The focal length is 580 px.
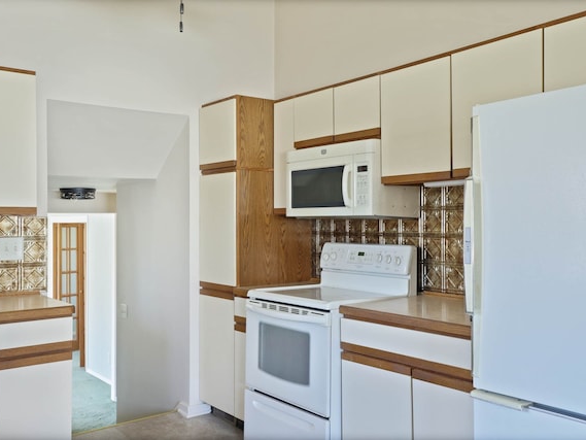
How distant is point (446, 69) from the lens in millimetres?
2675

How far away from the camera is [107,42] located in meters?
3.53

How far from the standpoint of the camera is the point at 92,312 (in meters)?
7.09

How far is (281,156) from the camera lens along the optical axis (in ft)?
11.9

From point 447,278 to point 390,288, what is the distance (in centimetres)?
30

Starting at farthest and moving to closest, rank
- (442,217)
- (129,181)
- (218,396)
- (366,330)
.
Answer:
1. (129,181)
2. (218,396)
3. (442,217)
4. (366,330)

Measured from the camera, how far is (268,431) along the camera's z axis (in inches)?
119

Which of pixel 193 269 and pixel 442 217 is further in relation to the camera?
pixel 193 269

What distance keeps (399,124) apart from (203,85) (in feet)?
5.17

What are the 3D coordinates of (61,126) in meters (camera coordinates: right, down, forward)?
(-1.42, -0.58, 3.57)

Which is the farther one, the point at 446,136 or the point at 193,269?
the point at 193,269

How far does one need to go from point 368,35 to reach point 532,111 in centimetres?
208

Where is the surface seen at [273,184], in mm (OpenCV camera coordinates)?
(-124, -222, 3685)

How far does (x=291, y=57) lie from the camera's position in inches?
163

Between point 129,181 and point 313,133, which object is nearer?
point 313,133

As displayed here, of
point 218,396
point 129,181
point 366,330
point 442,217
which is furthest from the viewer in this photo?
point 129,181

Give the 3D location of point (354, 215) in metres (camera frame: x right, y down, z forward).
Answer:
(0.33, -0.02, 3.06)

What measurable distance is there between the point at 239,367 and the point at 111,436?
84 cm

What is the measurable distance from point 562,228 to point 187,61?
2.87m

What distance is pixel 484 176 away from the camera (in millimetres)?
1793

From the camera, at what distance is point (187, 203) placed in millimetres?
3843

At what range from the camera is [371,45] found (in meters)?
3.57

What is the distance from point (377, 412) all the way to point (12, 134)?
2.27 m
